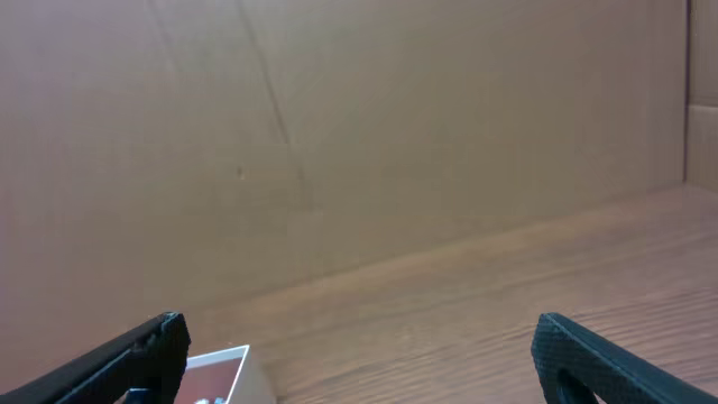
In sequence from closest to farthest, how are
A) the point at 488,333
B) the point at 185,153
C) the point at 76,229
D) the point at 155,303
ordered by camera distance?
the point at 488,333, the point at 185,153, the point at 76,229, the point at 155,303

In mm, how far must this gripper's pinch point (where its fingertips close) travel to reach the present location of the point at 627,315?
469

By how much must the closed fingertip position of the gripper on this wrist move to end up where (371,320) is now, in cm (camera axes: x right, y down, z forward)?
(2.4, 14.5, 45.2)

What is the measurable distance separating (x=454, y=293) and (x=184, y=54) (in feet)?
1.86

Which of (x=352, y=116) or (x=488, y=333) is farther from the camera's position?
(x=352, y=116)

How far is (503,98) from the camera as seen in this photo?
60.0 cm

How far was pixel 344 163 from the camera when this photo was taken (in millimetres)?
638

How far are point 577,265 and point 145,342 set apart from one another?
0.58 m

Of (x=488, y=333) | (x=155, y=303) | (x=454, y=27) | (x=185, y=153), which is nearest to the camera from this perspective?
(x=488, y=333)

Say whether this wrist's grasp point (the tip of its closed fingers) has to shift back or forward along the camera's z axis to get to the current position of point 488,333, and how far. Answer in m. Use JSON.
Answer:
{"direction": "forward", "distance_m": 0.365}

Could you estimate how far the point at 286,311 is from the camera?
0.63 metres

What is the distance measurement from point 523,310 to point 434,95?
35.2cm

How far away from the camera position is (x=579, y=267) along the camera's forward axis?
0.52 m

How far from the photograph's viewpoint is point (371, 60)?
0.58m

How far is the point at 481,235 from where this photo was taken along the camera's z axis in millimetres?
683

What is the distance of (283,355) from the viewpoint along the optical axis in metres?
0.53

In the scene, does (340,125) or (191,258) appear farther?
(191,258)

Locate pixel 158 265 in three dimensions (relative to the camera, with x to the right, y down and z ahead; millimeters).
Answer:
(-387, 128, 712)

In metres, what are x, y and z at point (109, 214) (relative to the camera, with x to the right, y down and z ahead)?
(-0.460, 0.027, 0.675)

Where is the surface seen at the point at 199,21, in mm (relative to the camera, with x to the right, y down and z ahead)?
(-244, -278, 563)

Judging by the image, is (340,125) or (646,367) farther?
(340,125)

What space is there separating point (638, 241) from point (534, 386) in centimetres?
31.4

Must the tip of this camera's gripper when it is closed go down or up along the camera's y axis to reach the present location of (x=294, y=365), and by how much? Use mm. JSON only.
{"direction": "down", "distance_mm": 196}

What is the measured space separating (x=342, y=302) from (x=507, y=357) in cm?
27.6

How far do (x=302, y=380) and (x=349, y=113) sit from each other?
408 mm

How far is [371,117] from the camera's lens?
2.005 ft

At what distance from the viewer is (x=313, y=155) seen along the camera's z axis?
63.4 cm
